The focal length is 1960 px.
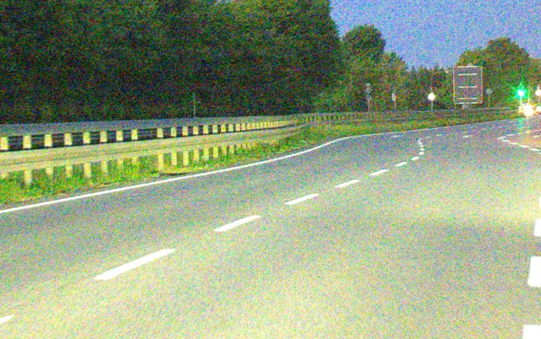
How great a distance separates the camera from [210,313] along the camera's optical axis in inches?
548

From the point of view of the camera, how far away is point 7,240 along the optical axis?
821 inches

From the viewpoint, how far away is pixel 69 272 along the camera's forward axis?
17091 millimetres

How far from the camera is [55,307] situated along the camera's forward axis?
46.9 ft

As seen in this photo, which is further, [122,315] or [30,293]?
[30,293]

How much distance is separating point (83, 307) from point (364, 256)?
492 cm

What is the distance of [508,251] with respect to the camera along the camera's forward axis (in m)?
19.5

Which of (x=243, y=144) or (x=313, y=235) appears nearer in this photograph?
(x=313, y=235)

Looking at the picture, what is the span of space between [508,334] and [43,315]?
10.8ft

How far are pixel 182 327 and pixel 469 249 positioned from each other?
6.97m

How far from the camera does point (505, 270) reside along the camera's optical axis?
56.6ft

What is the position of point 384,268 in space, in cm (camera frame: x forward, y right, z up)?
(1754, 102, -88)

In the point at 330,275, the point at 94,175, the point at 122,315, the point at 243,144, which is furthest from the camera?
the point at 243,144

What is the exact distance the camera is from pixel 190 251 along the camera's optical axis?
19.4m

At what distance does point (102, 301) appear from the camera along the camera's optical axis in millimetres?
14757

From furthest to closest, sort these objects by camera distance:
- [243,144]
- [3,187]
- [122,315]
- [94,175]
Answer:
1. [243,144]
2. [94,175]
3. [3,187]
4. [122,315]

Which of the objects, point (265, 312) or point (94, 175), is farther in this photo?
point (94, 175)

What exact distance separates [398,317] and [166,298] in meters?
2.05

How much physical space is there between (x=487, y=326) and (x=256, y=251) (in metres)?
6.54

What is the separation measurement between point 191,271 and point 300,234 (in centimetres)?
469

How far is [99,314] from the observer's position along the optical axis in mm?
13823

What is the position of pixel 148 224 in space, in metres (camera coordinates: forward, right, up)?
(23.27, -1.44, -0.64)

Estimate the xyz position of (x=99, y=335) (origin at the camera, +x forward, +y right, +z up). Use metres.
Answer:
(12.49, -1.08, -1.05)
